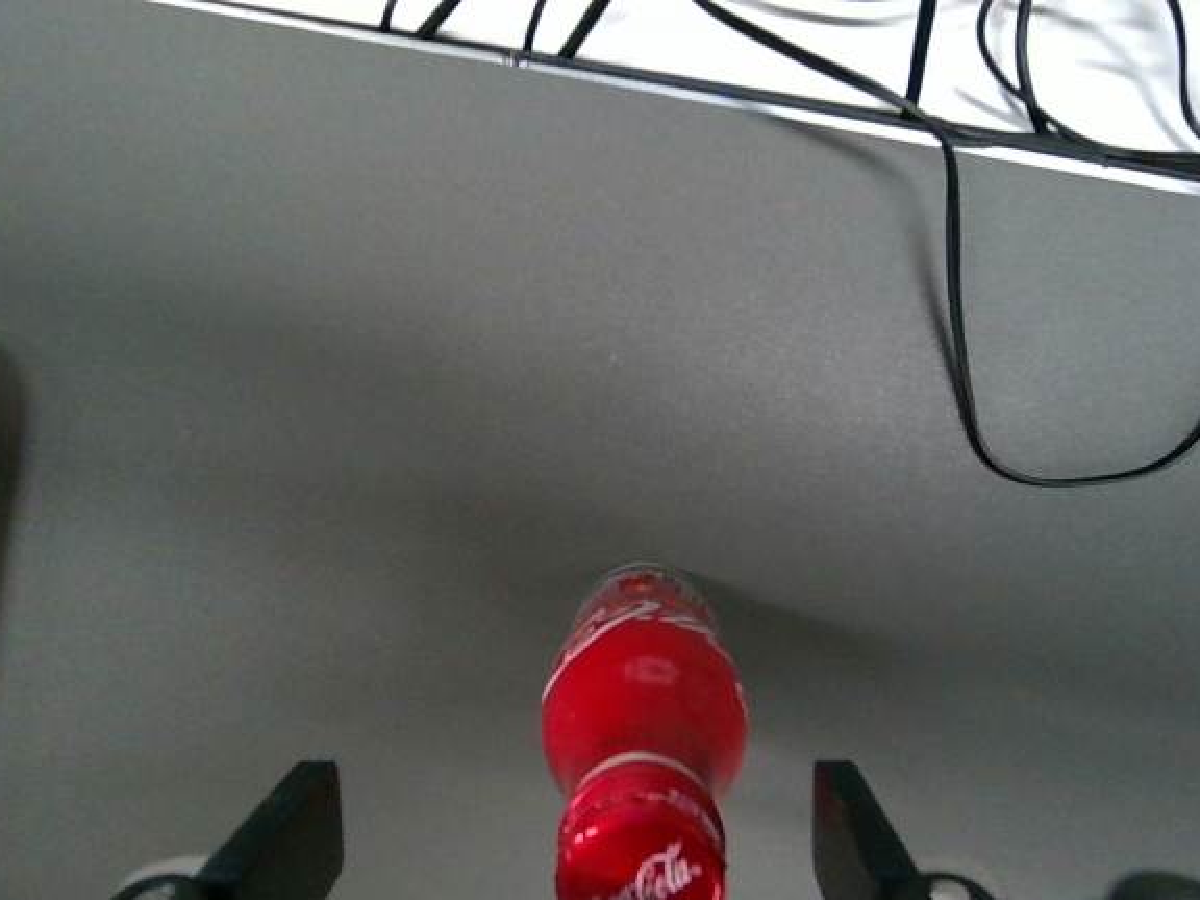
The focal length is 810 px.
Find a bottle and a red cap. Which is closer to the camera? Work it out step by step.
Bottle: at (642, 696), depth ≈ 16.2 cm
Red cap: at (642, 834), depth ≈ 12.2 cm
Comparison: 12.2 < 16.2
Closer to the camera: red cap
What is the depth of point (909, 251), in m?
0.297
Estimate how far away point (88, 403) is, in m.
0.310
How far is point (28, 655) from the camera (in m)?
0.315
